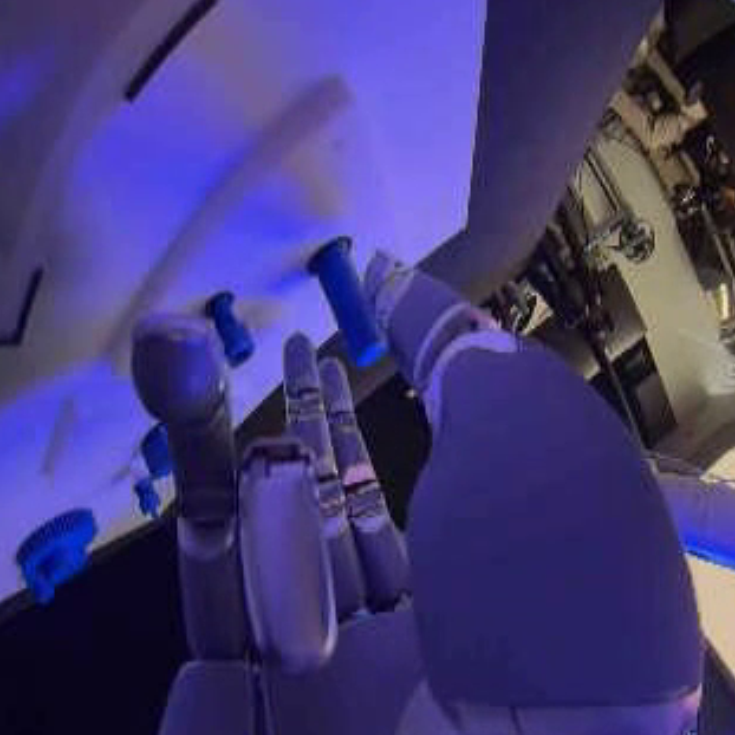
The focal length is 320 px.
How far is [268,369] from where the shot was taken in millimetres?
223

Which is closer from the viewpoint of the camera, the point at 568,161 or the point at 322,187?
the point at 322,187

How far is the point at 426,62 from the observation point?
8.8 centimetres

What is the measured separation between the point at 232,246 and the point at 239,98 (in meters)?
0.04

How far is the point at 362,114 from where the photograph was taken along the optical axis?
0.308 ft

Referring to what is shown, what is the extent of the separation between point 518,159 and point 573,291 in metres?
0.41

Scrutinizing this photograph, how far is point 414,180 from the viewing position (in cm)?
14.4

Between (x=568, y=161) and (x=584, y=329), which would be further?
(x=584, y=329)

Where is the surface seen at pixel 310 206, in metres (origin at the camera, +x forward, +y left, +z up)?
(0.113, 0.021, 0.047)

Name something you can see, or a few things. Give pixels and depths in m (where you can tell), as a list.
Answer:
- board [8,209]
- small blue peg [348,301]: 0.130 m

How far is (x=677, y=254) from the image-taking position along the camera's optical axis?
1860 mm

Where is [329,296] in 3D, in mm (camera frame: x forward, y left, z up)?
(134, 16, 24)

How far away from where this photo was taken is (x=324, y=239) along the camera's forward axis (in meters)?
0.14

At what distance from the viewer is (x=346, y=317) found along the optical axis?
0.13 meters

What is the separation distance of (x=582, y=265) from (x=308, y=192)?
59.9 cm

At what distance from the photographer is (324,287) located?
135 mm

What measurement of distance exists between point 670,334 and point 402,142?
3336 mm

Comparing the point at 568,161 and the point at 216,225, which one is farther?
the point at 568,161
